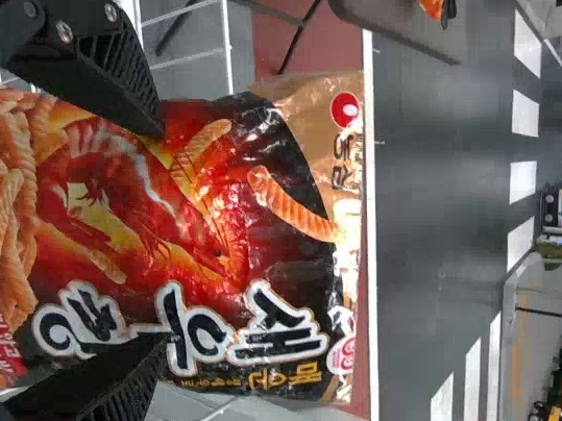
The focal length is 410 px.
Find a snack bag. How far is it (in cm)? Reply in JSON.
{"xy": [211, 234], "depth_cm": 17.5}
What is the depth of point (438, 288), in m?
3.467
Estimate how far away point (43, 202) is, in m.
0.178
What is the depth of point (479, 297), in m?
4.406
